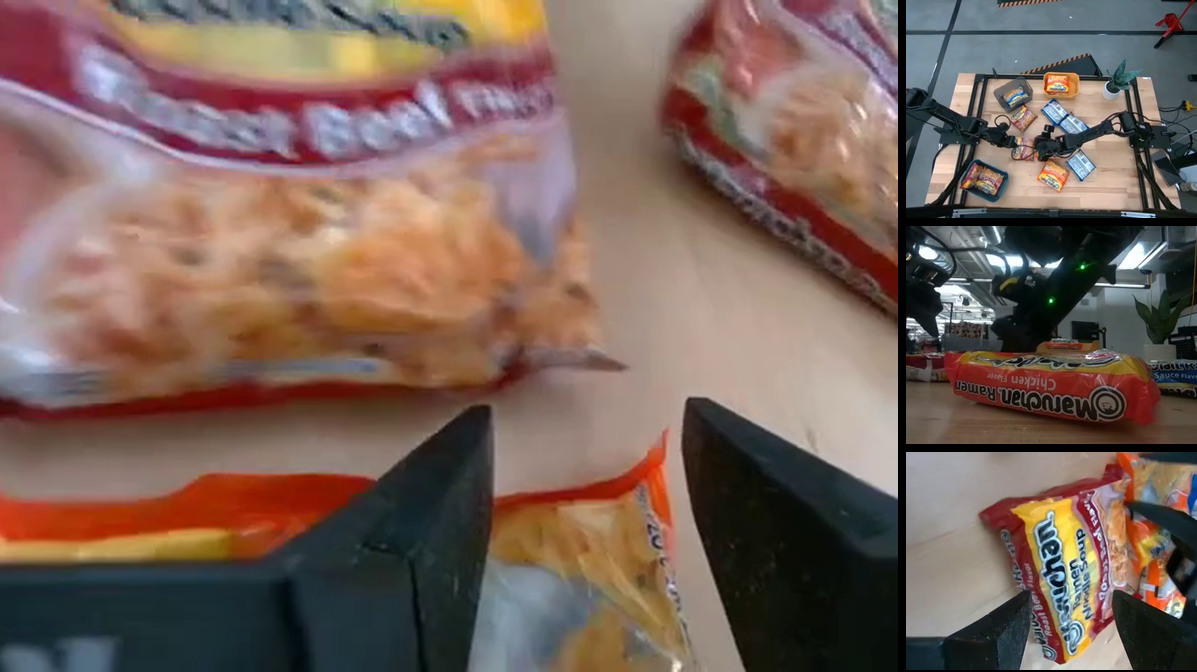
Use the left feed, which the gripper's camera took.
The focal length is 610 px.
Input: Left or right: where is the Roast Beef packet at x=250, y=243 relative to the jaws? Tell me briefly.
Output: Compared with the jaws, the Roast Beef packet at x=250, y=243 is off to the left.
